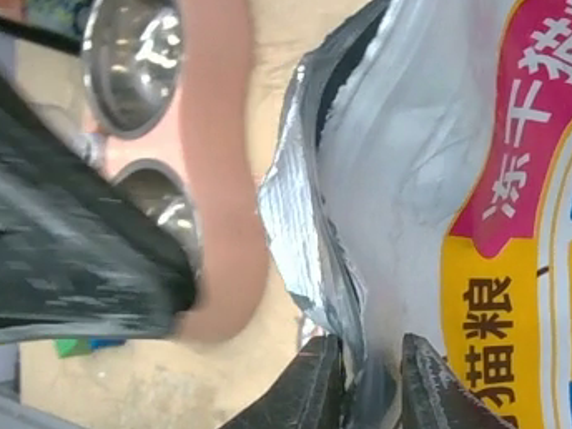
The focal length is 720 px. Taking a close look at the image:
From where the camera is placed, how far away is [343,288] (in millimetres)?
136

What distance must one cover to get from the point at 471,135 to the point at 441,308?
0.128ft

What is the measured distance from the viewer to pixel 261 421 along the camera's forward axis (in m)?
0.095

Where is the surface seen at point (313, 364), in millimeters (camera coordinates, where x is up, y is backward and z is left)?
(-25, -120, -5)

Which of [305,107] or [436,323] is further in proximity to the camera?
[436,323]

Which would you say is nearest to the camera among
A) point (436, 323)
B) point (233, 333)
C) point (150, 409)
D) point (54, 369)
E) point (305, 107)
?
point (305, 107)

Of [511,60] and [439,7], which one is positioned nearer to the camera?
[439,7]

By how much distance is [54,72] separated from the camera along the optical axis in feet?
2.523

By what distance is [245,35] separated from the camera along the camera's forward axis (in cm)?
56.0

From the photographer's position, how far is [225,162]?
1.820ft

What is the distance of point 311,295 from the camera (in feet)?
0.453

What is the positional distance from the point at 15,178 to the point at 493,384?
0.368ft

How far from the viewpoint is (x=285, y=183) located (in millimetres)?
141

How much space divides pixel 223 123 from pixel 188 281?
426 mm

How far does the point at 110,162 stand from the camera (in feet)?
1.987

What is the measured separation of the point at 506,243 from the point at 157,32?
489mm

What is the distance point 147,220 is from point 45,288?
23 mm

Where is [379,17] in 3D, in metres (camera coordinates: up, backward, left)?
(0.038, -0.142, -0.019)

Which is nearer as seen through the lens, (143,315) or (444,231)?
(143,315)

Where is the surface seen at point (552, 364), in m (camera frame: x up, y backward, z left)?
(-0.039, -0.178, -0.069)

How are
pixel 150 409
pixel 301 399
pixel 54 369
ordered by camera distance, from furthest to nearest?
1. pixel 54 369
2. pixel 150 409
3. pixel 301 399

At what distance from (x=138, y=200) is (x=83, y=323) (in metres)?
0.477

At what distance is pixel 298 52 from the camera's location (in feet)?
1.733
